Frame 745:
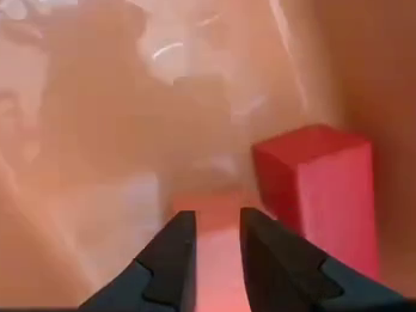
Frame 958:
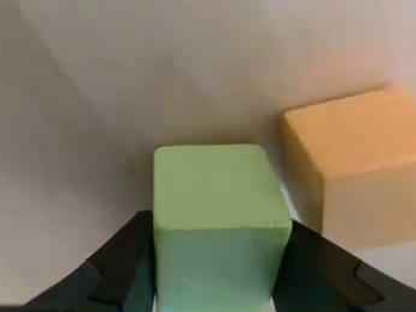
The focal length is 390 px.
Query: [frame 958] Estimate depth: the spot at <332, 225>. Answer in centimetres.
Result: Approximately 8.9cm.
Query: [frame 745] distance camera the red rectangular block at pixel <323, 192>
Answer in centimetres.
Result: Approximately 13.5cm.
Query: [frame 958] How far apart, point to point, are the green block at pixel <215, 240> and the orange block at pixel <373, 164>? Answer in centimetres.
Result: Approximately 3.6cm.
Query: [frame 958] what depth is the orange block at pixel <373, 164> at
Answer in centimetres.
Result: Approximately 8.3cm.
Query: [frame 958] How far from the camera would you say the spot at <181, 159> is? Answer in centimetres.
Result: Approximately 9.8cm.
